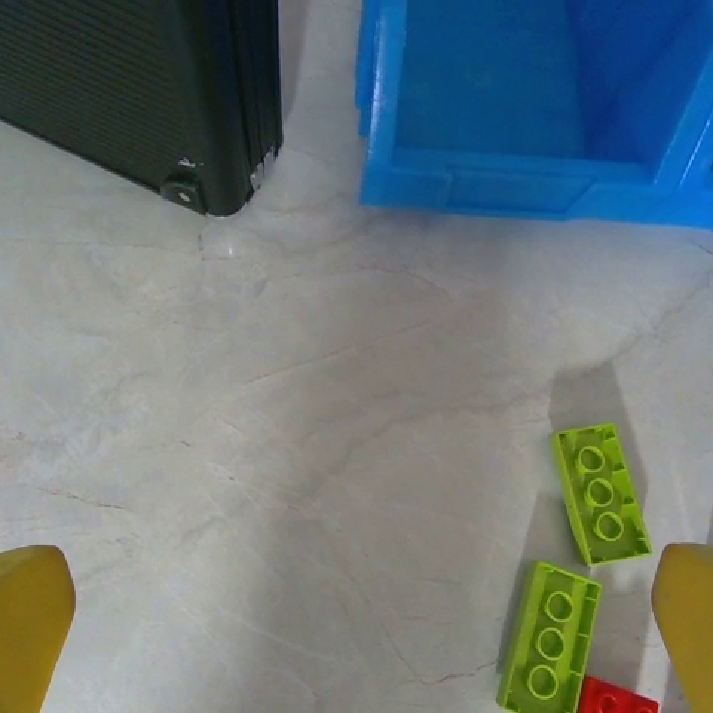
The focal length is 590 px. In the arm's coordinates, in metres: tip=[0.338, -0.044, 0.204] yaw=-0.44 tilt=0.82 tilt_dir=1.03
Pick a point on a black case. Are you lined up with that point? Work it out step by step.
Black case: pixel (159, 89)
Going straight down, the gripper lands at: (314, 578)
Error right in the picture ≈ -0.066 m
Error up in the picture ≈ 0.170 m
Picture right, in the arm's axes = (cos(yaw), sin(yaw)) = (cos(-0.44), sin(-0.44)) = (0.905, -0.426)
Picture up, in the arm's axes = (-sin(yaw), cos(yaw)) = (0.426, 0.905)
Move = error right * picture right + error up * picture up = -0.066 * (0.905, -0.426) + 0.170 * (0.426, 0.905) = (0.013, 0.182) m
New position = tip + move = (0.338, -0.044) + (0.013, 0.182) = (0.351, 0.138) m
Distance to move = sqrt(0.013^2 + 0.182^2) = 0.182 m
Lined up (within 0.02 m)? 0.182 >= 0.02, so no
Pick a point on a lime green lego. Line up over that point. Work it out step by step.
Lime green lego: pixel (545, 661)
Going straight down, the gripper lands at: (314, 578)
Error right in the picture ≈ 0.102 m
Error up in the picture ≈ -0.035 m
Picture right, in the arm's axes = (cos(yaw), sin(yaw)) = (cos(-0.44), sin(-0.44)) = (0.905, -0.426)
Picture up, in the arm's axes = (-sin(yaw), cos(yaw)) = (0.426, 0.905)
Move = error right * picture right + error up * picture up = 0.102 * (0.905, -0.426) + (-0.035) * (0.426, 0.905) = (0.077, -0.075) m
New position = tip + move = (0.338, -0.044) + (0.077, -0.075) = (0.415, -0.119) m
Distance to move = sqrt(0.077^2 + (-0.075)^2) = 0.107 m
Lined up before the move (within 0.02 m)? 0.107 >= 0.02, so no
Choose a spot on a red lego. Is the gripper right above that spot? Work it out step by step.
Red lego: pixel (600, 691)
Going straight down, the gripper lands at: (314, 578)
Error right in the picture ≈ 0.121 m
Error up in the picture ≈ -0.046 m
Picture right, in the arm's axes = (cos(yaw), sin(yaw)) = (cos(-0.44), sin(-0.44)) = (0.905, -0.426)
Picture up, in the arm's axes = (-sin(yaw), cos(yaw)) = (0.426, 0.905)
Move = error right * picture right + error up * picture up = 0.121 * (0.905, -0.426) + (-0.046) * (0.426, 0.905) = (0.090, -0.093) m
New position = tip + move = (0.338, -0.044) + (0.090, -0.093) = (0.428, -0.137) m
Distance to move = sqrt(0.090^2 + (-0.093)^2) = 0.129 m
Lined up (within 0.02 m)? 0.129 >= 0.02, so no
